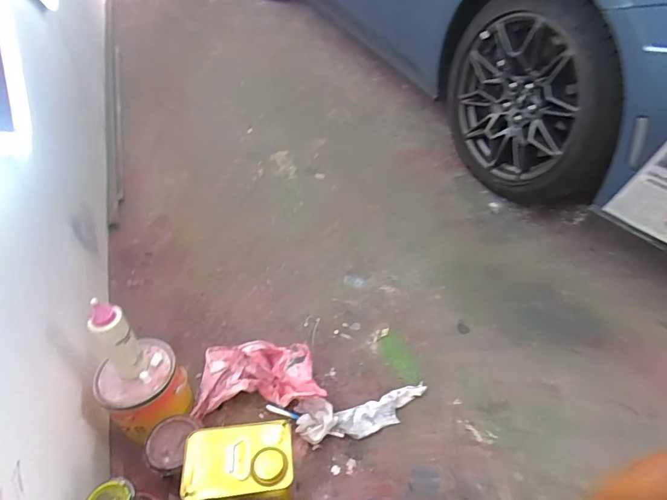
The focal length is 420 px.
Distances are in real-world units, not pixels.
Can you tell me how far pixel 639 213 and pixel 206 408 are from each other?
1.162 meters

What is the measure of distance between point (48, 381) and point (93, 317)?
0.202m

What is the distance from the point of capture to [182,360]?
111.2 centimetres

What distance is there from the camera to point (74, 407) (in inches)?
33.13

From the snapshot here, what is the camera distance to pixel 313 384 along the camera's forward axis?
954mm

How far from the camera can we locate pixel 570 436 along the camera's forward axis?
95.9 cm

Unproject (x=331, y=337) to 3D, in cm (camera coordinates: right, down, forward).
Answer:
(-0.4, 23.8, 114.1)

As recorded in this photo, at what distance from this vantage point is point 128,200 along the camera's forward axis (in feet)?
5.433

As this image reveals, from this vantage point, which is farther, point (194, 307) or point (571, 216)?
point (571, 216)

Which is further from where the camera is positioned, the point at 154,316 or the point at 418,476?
the point at 154,316

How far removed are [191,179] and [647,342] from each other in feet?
5.601

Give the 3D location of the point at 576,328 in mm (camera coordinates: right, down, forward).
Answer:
(673, 219, 1170)

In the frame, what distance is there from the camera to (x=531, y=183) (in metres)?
1.380

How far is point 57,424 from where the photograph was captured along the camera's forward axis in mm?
803

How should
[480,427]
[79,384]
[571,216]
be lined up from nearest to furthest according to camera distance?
[79,384] < [480,427] < [571,216]

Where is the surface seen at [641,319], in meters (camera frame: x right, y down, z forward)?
(0.874, 0.196, 1.197)

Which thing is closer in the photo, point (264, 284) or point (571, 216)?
point (264, 284)

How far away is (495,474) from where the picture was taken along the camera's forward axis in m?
0.891

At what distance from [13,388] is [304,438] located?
22.56 inches

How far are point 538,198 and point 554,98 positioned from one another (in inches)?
12.52

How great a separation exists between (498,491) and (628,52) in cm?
107.8

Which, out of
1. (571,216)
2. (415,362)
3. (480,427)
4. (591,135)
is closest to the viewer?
(480,427)

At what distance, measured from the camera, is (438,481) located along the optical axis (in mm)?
885
